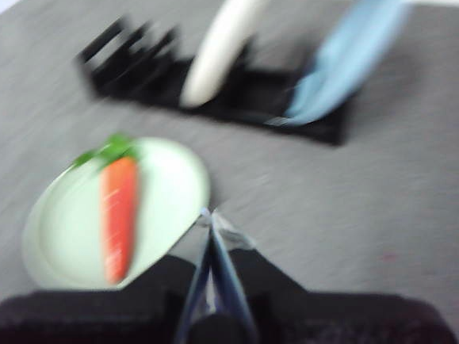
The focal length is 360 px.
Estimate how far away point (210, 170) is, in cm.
45.6
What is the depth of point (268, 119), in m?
0.47
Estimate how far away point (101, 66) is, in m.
0.57
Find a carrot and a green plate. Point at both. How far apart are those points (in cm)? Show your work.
Carrot: at (118, 177), depth ~ 41.8 cm
Green plate: at (61, 245), depth ~ 40.8 cm
Gap in the image plane ~ 9.8 cm
Depth gap = 41.8 - 40.8 = 1.0 cm
Total distance = sqrt(gap in the image plane**2 + depth gap**2) = sqrt(9.8**2 + 1.0**2) = 9.9 cm
